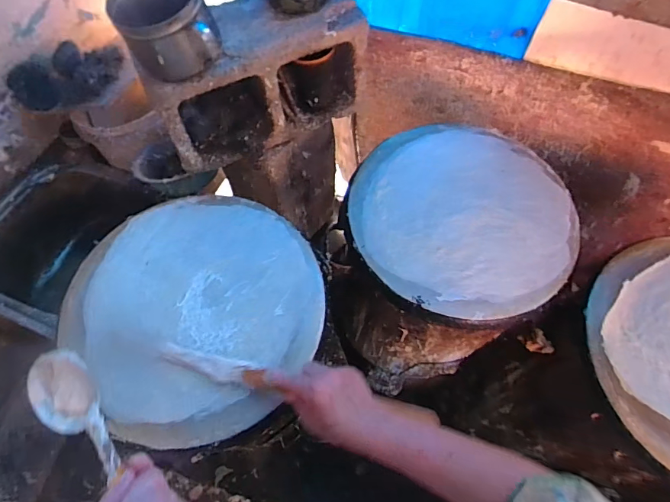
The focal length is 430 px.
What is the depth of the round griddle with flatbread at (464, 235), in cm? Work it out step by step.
Edge pixels: (348, 222), (578, 222)
True span ~ 38.5 cm
Apparent span = 578 - 348 = 230 px
Distance from the camera = focal length * true span / apparent span = 430 * 38.5 / 230 = 72.0 cm
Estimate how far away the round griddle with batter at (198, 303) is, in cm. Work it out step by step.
Edge pixels: (58, 321), (324, 321)
True span ~ 38.7 cm
Apparent span = 324 - 58 = 266 px
Distance from the camera = focal length * true span / apparent span = 430 * 38.7 / 266 = 62.6 cm
